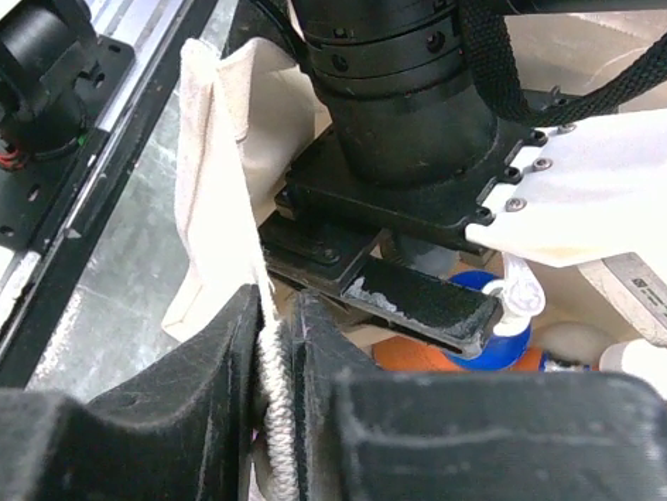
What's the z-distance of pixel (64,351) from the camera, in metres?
approximately 0.382 metres
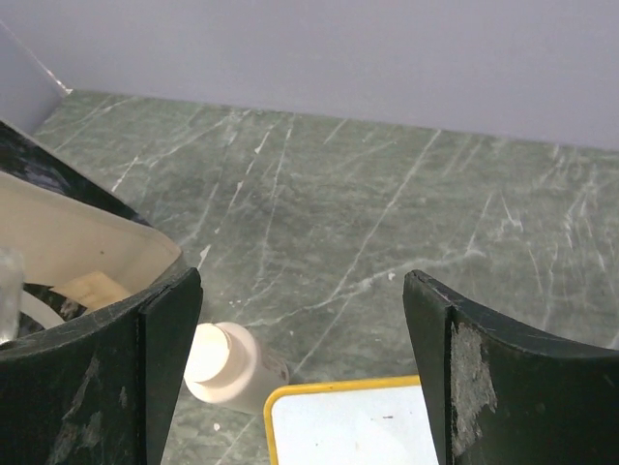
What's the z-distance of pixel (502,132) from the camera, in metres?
approximately 0.549 metres
